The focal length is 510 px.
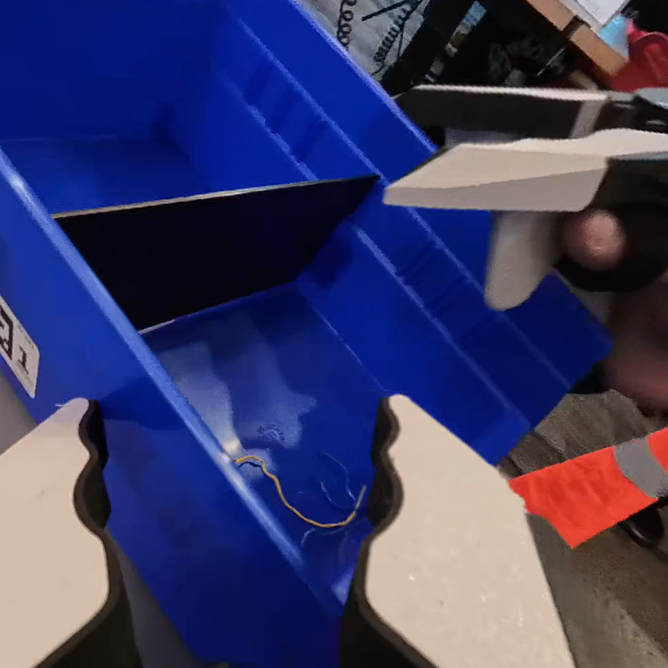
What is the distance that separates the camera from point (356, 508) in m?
0.24

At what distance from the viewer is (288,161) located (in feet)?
1.04

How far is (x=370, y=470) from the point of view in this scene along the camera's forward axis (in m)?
0.26

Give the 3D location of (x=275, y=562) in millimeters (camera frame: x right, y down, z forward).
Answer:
(-13, 51, 106)

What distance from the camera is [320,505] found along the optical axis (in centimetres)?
23.2

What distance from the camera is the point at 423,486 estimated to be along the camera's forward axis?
94 mm

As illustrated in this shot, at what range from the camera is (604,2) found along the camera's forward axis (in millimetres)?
1539

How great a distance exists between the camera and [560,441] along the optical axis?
1.93 metres

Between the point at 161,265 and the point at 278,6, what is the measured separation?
0.572ft

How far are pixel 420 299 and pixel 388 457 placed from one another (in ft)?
0.65

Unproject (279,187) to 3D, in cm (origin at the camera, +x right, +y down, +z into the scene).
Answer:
(-2.5, -5.7, 22.7)

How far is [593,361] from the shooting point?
0.26 m

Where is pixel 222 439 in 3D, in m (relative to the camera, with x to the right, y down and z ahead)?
(-0.051, 0.048, 0.224)

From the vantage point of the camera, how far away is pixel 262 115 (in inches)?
12.63
